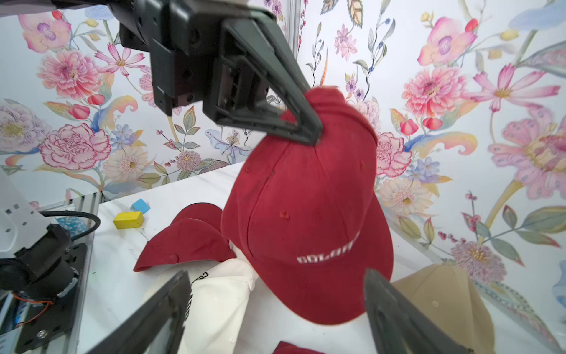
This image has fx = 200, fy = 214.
If a cord tied at the lens exactly reached the dark red cap at <303, 219>, would it be too short for the tan cap at <439, 289>? Answer: yes
To bring the camera into contact with one of the tan cap at <439, 289> or the dark red cap at <303, 219>, which needs more travel? Answer: the tan cap
Should a gripper that must stay clear of the tan cap at <439, 289> avoid moving left from the dark red cap at <303, 219>, as seen by the camera? Answer: no
